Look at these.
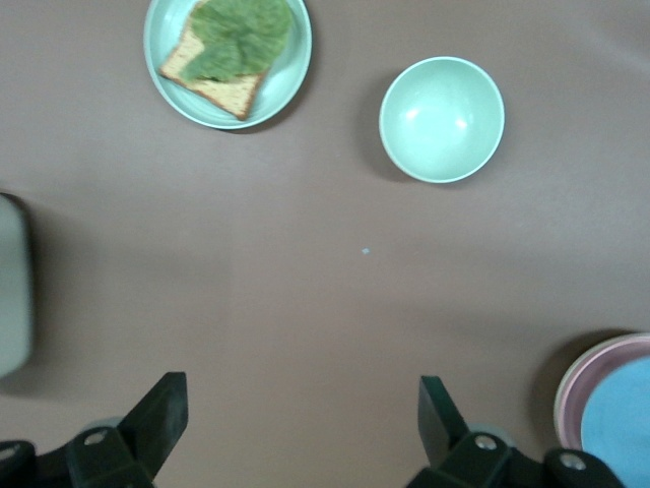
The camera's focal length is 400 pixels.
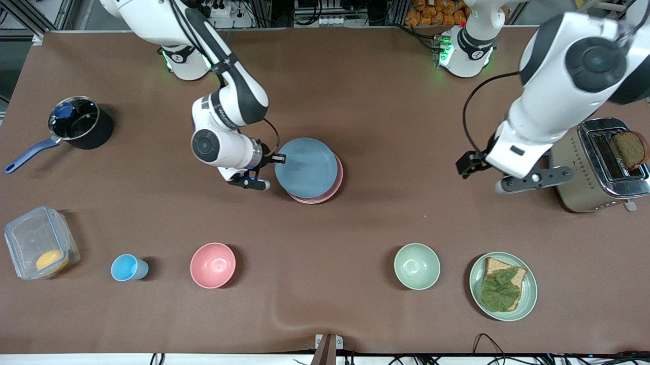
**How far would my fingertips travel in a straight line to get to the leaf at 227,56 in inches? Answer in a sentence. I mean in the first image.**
It's 16.4 in.

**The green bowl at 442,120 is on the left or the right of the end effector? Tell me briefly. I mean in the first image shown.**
Right, I think.

